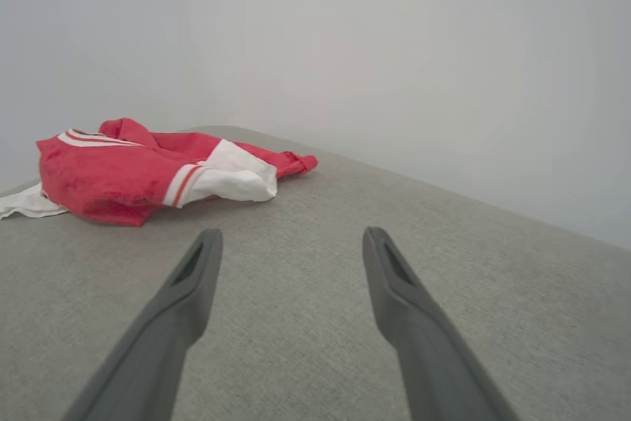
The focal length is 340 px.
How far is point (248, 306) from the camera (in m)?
0.232
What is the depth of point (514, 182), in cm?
43.9
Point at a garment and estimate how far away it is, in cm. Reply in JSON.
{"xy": [131, 171], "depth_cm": 28.8}
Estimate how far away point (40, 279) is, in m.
0.266
